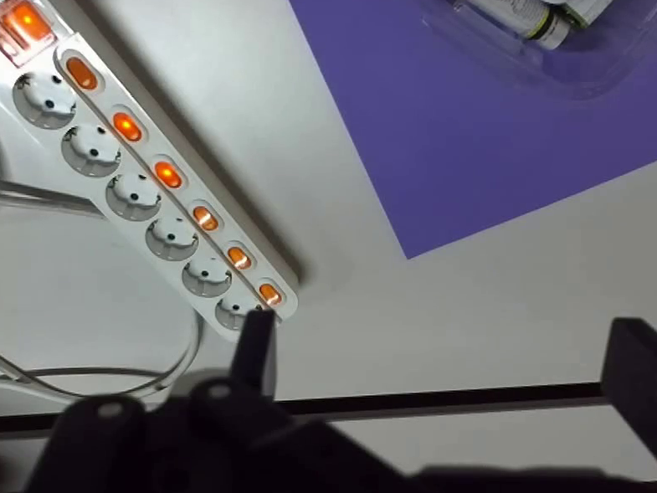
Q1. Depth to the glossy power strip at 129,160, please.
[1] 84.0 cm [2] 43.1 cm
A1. 2

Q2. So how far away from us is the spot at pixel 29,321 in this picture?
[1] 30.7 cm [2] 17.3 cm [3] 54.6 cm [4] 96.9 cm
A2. 3

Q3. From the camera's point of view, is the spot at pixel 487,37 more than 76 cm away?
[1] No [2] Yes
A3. 1

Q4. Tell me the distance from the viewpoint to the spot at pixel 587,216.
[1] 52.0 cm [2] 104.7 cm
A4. 1

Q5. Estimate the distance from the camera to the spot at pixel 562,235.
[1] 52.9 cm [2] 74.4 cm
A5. 1

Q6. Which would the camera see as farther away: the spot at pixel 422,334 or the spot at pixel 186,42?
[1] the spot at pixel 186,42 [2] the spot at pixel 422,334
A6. 2

